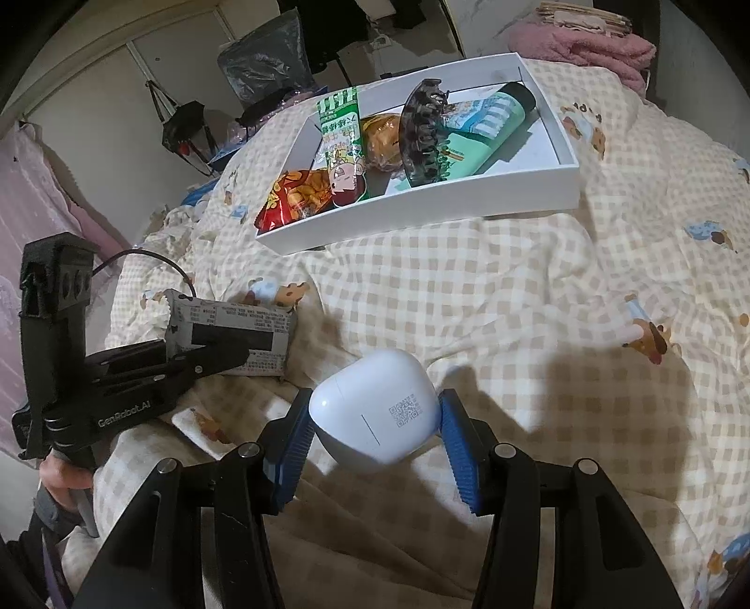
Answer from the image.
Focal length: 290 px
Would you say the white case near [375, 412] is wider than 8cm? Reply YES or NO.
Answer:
NO
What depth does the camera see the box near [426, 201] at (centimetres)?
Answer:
16.6cm
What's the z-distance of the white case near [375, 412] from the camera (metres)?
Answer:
0.100m
